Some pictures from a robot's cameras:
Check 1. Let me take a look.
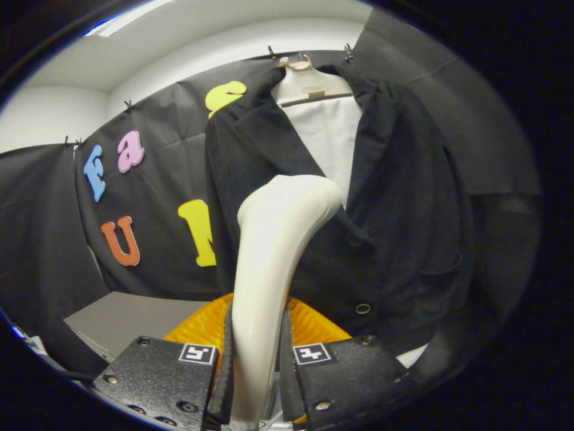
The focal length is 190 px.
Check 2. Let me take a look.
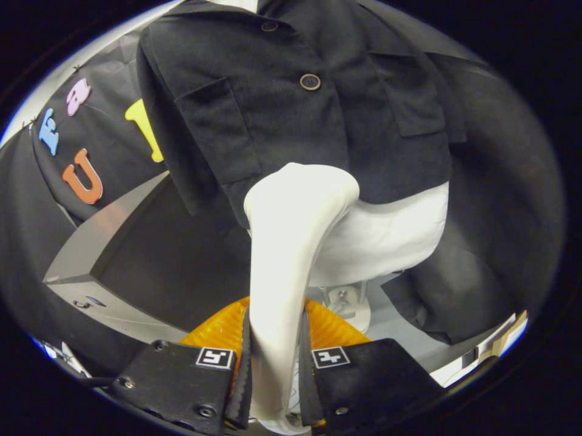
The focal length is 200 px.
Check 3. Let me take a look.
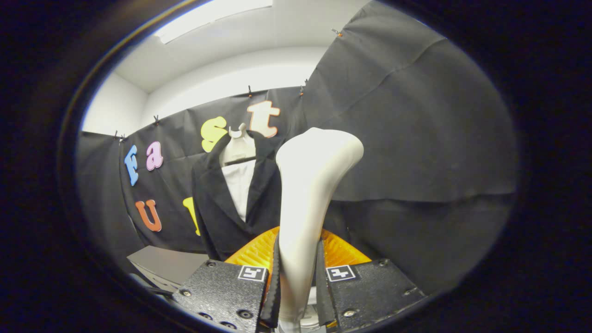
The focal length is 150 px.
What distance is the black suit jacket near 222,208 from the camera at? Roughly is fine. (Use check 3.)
That's 35 centimetres.
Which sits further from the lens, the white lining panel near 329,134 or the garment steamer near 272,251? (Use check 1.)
Probably the white lining panel.
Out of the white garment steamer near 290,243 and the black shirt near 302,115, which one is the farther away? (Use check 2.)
The black shirt, it's more distant.
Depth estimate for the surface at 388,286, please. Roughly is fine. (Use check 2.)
Somewhere near 93 centimetres.
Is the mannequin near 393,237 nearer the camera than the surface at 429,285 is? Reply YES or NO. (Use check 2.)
YES
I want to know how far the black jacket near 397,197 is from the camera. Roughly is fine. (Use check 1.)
It's about 22 centimetres away.
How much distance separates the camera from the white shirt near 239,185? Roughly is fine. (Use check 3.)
I'd estimate 39 centimetres.
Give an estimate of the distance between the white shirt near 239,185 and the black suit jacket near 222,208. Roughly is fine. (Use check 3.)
approx 9 centimetres
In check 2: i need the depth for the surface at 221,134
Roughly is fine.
The camera is 20 centimetres from the surface at 221,134.
